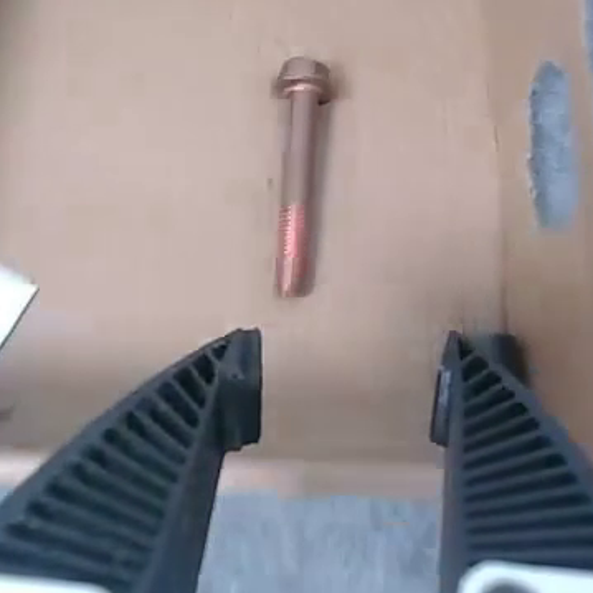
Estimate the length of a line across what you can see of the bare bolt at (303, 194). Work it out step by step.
Actual size ≈ 7.2 cm
Edges: (303, 58), (303, 293)
Apparent size = 293 - 58 = 235 px
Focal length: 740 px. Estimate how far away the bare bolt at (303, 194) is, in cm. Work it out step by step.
Distance from the camera = focal length × actual size / apparent size = 740 × 7.2 / 235 = 22.7 cm
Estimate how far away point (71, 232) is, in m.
0.222
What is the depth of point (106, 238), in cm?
22.2
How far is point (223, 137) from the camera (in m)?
0.233
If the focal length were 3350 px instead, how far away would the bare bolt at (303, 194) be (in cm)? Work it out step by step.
Distance from the camera = focal length × actual size / apparent size = 3350 × 7.2 / 235 = 102.6 cm
